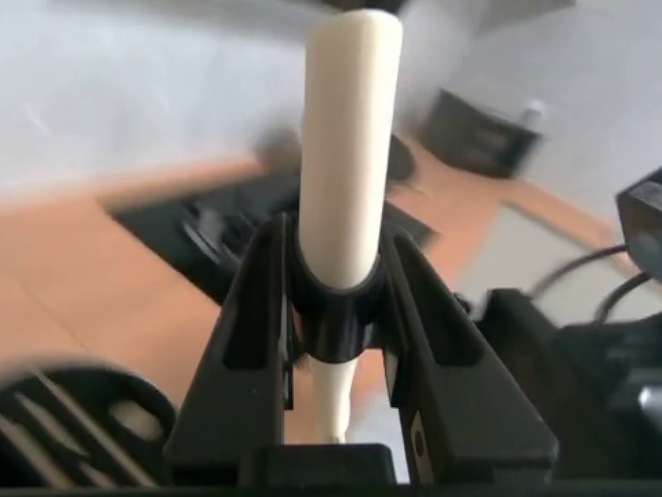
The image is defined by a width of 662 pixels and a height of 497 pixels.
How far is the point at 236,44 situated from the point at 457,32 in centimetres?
102.6

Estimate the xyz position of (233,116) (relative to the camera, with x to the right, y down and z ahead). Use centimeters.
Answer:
(-21.4, -28.9, 95.8)

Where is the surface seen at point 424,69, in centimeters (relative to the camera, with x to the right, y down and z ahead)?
(31.7, -61.2, 154.0)

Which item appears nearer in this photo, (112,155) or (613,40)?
(112,155)

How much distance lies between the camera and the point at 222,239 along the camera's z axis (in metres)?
0.748

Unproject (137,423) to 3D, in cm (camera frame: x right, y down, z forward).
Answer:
(-11.5, 10.4, 25.2)

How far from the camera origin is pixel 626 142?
1.527 metres

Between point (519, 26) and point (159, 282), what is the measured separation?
159.9 centimetres

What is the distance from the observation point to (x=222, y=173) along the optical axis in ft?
3.135

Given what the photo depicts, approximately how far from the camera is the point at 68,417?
0.753 feet

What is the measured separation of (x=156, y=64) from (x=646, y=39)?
1515mm

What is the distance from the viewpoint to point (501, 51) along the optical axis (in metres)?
1.666

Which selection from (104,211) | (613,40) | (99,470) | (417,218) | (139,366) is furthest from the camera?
(613,40)

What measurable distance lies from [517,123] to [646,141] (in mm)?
399

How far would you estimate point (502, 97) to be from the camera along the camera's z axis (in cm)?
169.9

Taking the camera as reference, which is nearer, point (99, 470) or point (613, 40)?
point (99, 470)

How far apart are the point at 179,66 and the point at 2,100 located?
0.977ft

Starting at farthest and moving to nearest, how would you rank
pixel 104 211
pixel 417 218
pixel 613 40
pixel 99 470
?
1. pixel 613 40
2. pixel 417 218
3. pixel 104 211
4. pixel 99 470

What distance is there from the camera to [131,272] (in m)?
0.602

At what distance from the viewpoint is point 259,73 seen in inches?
37.20

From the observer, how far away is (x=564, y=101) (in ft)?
5.240

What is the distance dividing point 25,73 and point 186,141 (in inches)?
14.04
